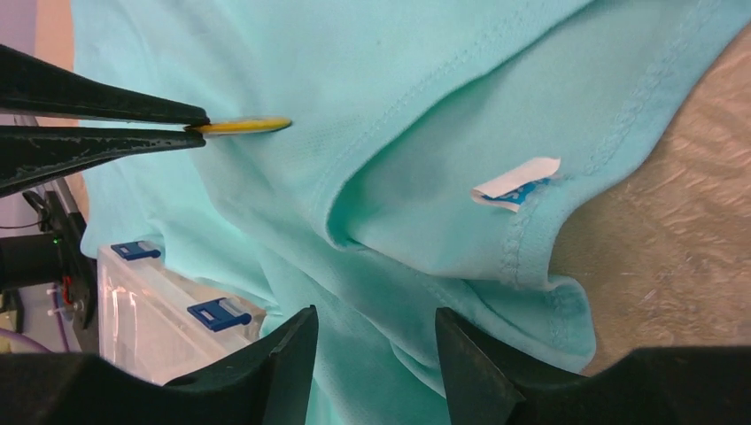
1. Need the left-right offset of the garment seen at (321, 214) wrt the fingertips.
Around 2.0 cm to the left.
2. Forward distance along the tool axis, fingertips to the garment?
2.5 cm in the pointing direction.
